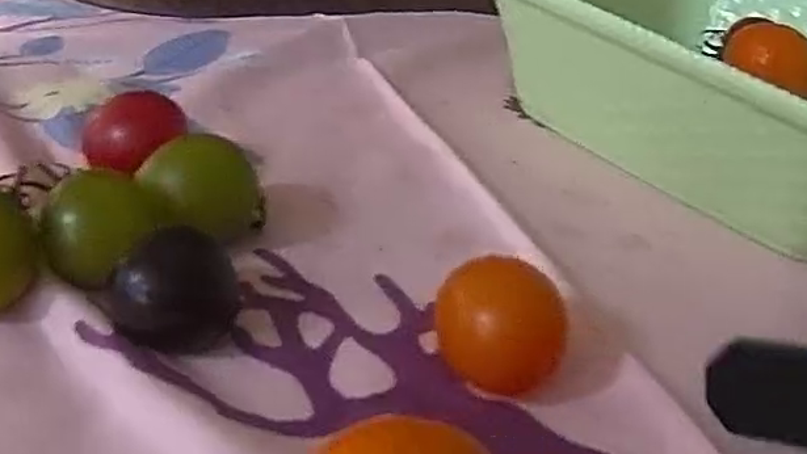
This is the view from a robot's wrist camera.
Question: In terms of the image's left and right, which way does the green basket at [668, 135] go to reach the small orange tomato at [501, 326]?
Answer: Left.

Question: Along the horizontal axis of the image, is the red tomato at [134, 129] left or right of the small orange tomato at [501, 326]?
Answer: Left.

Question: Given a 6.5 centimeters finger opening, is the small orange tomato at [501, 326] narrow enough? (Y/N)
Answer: Y.

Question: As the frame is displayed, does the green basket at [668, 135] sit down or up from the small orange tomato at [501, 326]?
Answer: Up.

